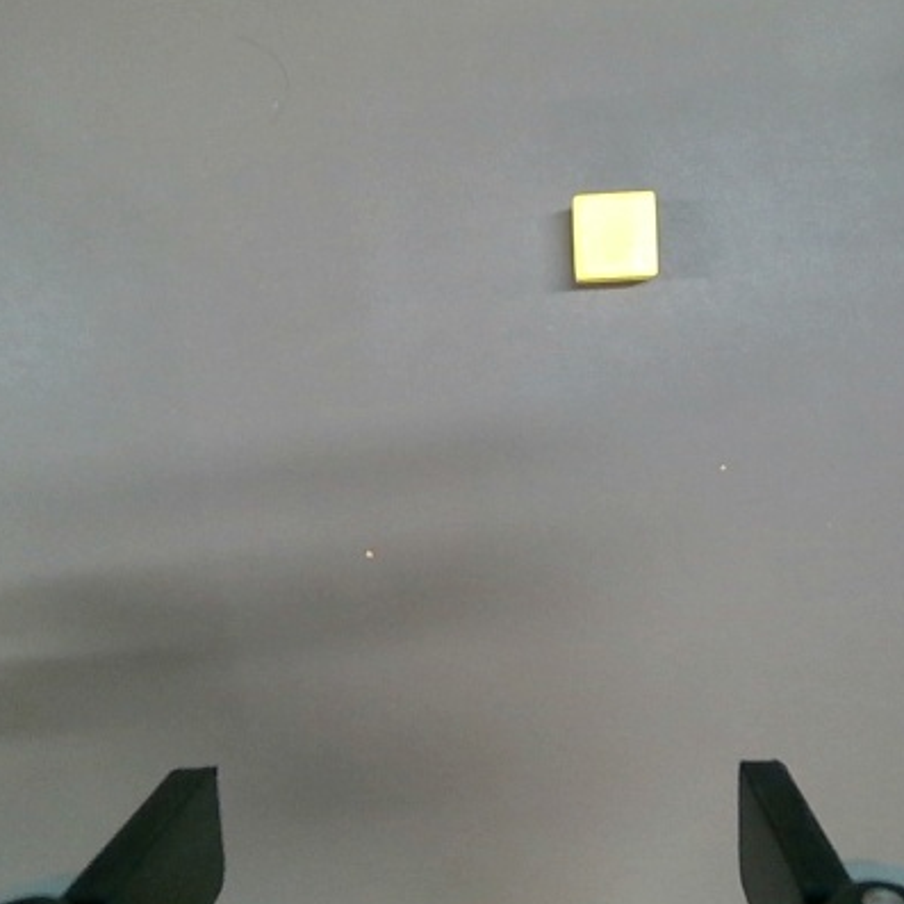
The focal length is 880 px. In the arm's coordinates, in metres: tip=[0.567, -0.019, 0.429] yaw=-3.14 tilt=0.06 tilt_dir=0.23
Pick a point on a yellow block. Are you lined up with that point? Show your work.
Yellow block: at (615, 233)
Where the gripper would land: (551, 467)
Offset right in the image ~ 0.039 m
Offset up in the image ~ 0.145 m
Image right, in the arm's axes = (cos(yaw), sin(yaw)) = (cos(-3.14), sin(-3.14)) = (-1.000, -0.002)
Image up, in the arm's axes = (-sin(yaw), cos(yaw)) = (0.002, -1.000)
Move = offset right * image right + offset up * image up = 0.039 * (-1.000, -0.002) + 0.145 * (0.002, -1.000) = (-0.039, -0.145) m
Target = tip + move = (0.567, -0.019) + (-0.039, -0.145) = (0.528, -0.164) m
Distance to move = sqrt((-0.039)**2 + (-0.145)**2) = 0.150 m
Lined up (within 0.02 m)? 0.150 >= 0.02, so no
